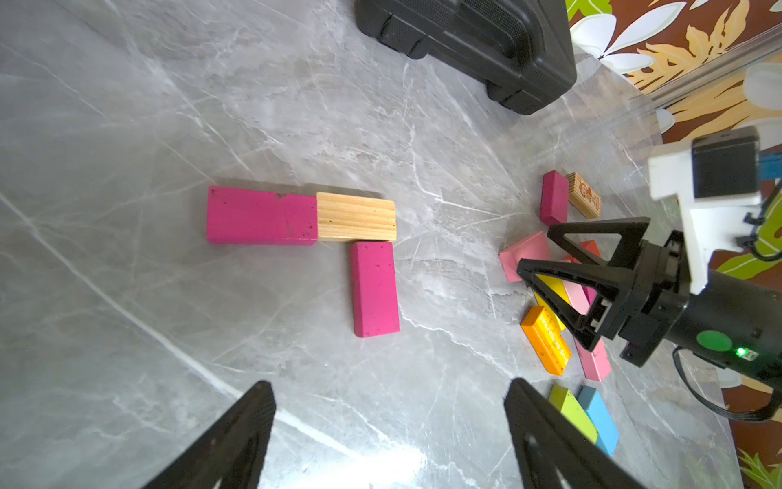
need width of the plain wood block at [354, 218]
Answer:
Just about 2.9 cm.
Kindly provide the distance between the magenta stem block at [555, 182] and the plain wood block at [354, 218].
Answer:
It comes to 26.0 cm.
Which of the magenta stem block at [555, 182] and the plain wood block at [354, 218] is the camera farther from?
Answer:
I'd go with the magenta stem block.
